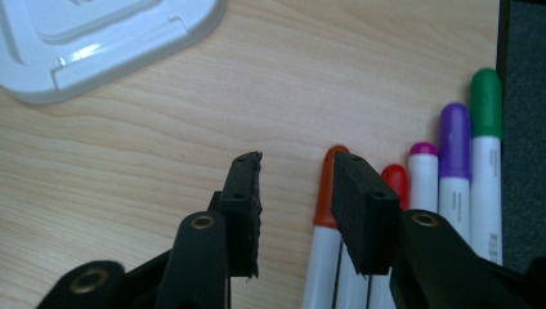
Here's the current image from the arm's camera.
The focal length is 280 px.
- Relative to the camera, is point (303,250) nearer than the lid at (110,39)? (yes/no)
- Yes
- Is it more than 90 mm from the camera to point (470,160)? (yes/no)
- Yes
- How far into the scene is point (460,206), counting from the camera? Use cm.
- That's 14.4 cm.
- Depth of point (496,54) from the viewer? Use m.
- 0.186 m from the camera.
